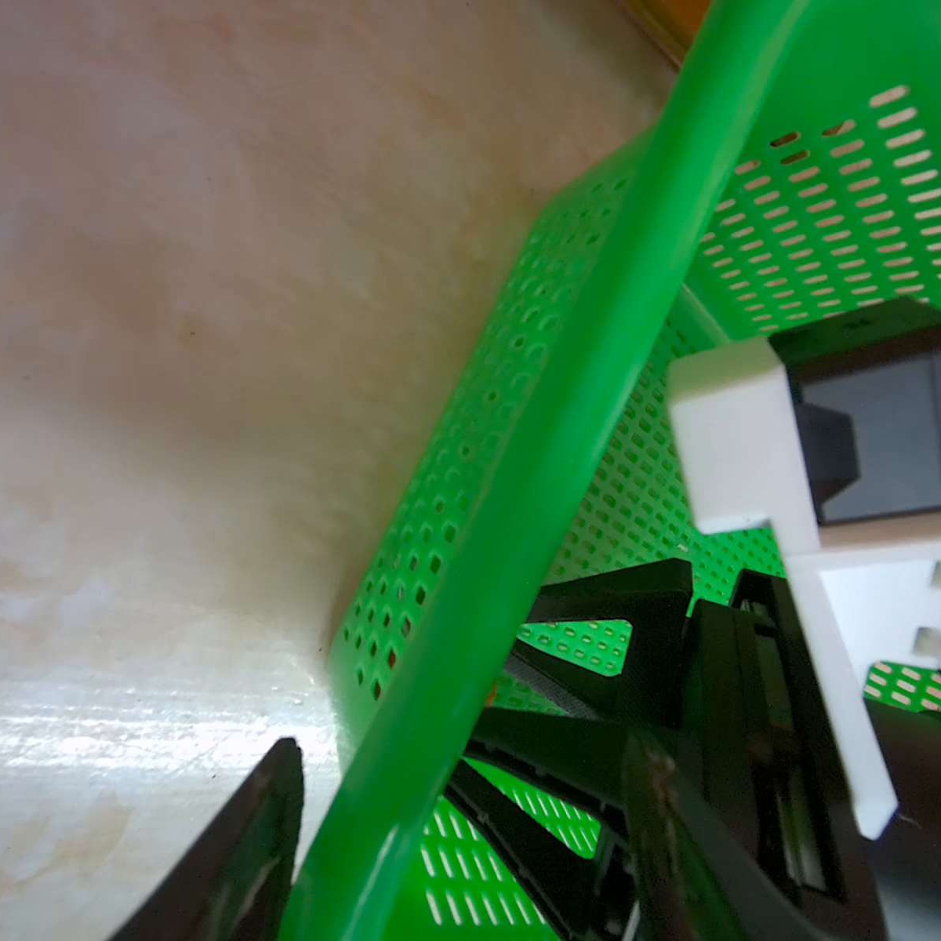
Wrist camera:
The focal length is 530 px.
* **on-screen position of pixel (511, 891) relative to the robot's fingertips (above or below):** below
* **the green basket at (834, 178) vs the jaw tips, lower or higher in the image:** higher
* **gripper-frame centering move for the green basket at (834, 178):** right 4.3 inches; up 3.5 inches
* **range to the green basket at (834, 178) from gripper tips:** 7.0 inches
